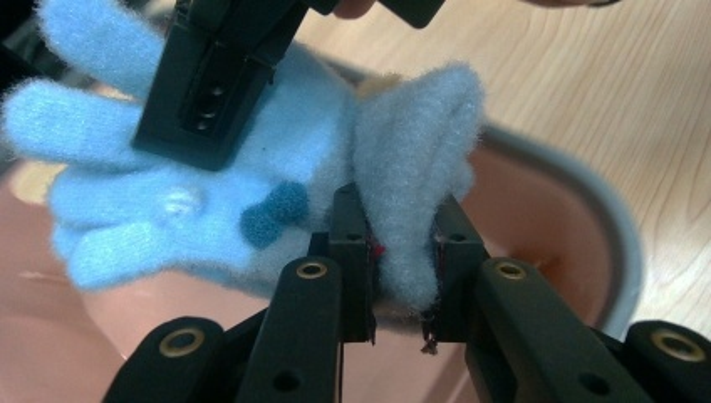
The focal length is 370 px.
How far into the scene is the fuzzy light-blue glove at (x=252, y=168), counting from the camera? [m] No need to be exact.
Looks like 0.11 metres.
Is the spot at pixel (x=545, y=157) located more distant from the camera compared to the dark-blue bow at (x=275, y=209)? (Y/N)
Y
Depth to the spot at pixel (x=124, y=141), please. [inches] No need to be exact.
4 inches or so.
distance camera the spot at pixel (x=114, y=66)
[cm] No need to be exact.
Roughly 9 centimetres from the viewpoint.
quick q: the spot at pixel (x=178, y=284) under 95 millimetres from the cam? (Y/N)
N
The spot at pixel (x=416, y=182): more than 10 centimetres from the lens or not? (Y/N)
N
